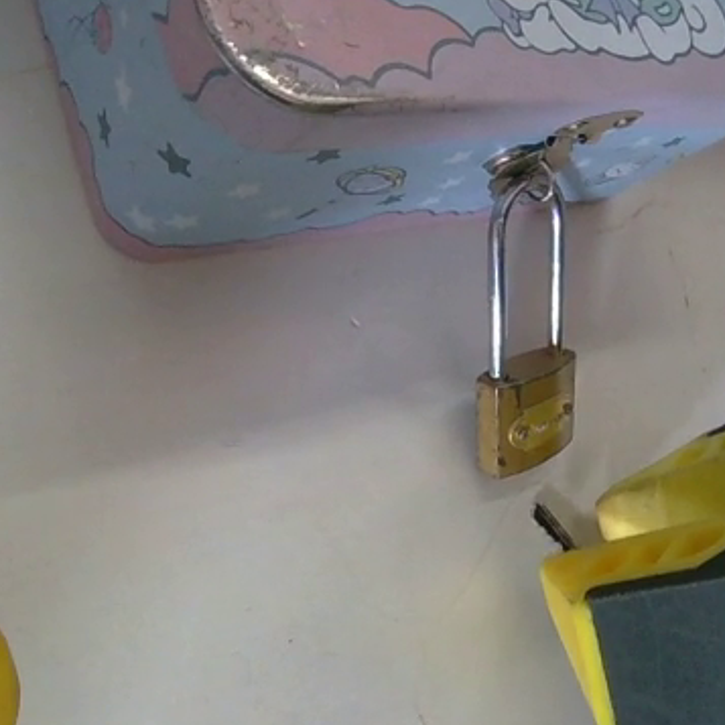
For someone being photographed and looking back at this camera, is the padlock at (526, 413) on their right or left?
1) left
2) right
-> 1)
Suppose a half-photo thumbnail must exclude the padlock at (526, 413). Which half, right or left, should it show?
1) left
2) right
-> 1)
